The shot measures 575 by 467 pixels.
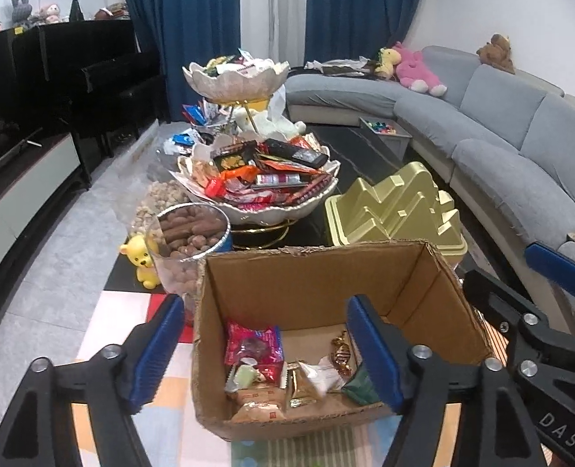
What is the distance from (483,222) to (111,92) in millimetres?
2211

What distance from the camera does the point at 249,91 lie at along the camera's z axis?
40.0 centimetres

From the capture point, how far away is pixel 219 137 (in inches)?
20.84

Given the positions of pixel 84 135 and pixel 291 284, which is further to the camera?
pixel 84 135

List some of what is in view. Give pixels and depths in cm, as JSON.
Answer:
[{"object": "pale green snack", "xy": [245, 376], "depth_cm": 25.5}, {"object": "cardboard box", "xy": [313, 280], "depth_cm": 27.5}]

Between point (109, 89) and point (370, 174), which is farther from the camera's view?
point (109, 89)

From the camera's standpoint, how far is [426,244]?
10.39 inches

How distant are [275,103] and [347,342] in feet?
1.95

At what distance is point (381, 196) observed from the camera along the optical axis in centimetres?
32.4

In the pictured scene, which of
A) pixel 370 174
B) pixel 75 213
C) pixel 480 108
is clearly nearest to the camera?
pixel 370 174

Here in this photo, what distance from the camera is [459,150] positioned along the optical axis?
3.379ft

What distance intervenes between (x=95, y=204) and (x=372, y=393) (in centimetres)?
156.5

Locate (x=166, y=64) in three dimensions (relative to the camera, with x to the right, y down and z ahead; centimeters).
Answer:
(-104.8, -150.9, 189.3)

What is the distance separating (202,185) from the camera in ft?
1.38

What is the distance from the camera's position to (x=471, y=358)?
18.7cm

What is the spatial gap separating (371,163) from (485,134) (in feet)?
3.46

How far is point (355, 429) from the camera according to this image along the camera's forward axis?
24.4 cm

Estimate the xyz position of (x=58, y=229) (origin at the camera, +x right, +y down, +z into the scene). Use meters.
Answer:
(-1.203, -0.014, 1.057)
